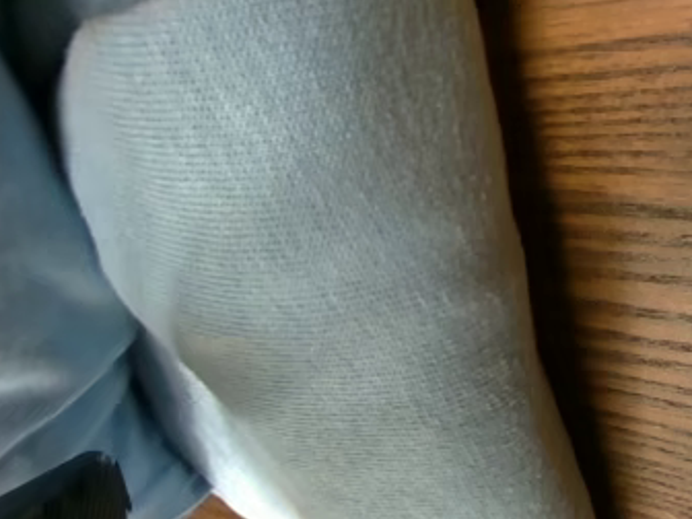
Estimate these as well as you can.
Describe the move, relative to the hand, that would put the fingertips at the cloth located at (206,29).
1.1 inches left; 2.4 inches up; 0.4 inches forward
